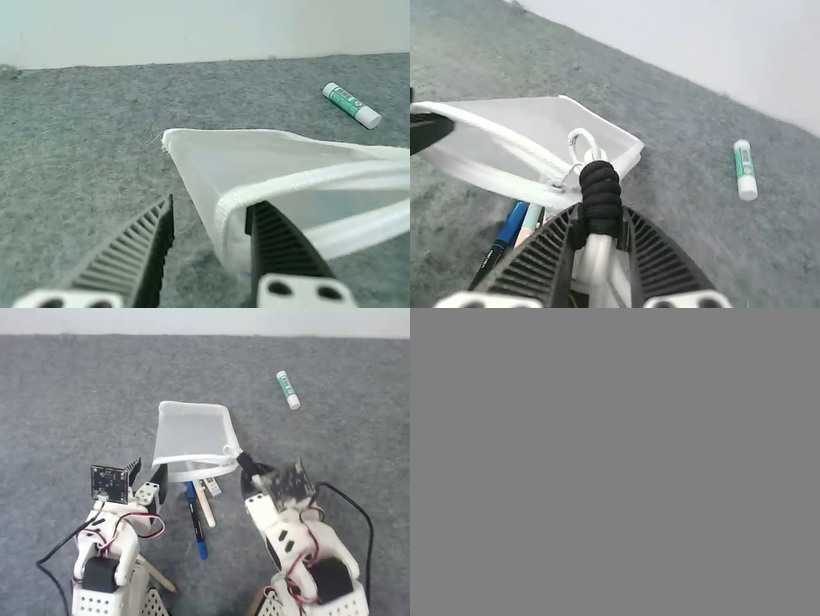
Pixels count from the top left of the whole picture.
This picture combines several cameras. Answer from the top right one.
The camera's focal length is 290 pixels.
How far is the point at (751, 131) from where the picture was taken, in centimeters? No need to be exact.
About 47 cm.

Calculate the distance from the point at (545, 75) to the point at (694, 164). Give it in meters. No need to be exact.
About 0.27 m.

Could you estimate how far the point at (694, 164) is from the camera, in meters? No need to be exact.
About 0.40 m.

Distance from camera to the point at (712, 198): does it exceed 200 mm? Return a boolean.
True

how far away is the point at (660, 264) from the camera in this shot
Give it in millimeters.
About 89 mm.

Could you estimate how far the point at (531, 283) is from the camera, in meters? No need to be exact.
About 0.08 m.

